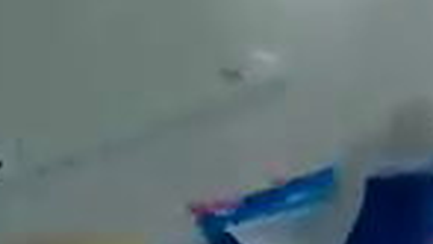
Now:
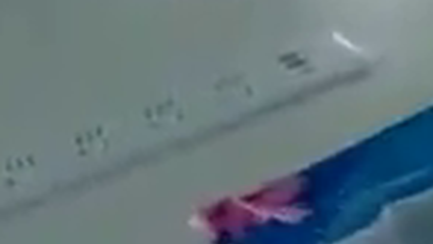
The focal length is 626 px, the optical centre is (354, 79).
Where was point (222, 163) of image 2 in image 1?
[195, 143]
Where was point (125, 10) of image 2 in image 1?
[99, 17]
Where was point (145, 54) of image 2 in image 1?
[123, 56]
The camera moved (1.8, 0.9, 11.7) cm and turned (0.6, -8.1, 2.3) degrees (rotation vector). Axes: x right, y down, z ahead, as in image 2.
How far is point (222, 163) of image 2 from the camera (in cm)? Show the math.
Same point in image 1: (195, 143)
Lens distortion: too large to triangulate
Depth by eye ≈ 29.3 cm
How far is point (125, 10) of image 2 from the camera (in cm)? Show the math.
Same point in image 1: (99, 17)
Lens distortion: too large to triangulate
Depth by eye ≈ 46.7 cm
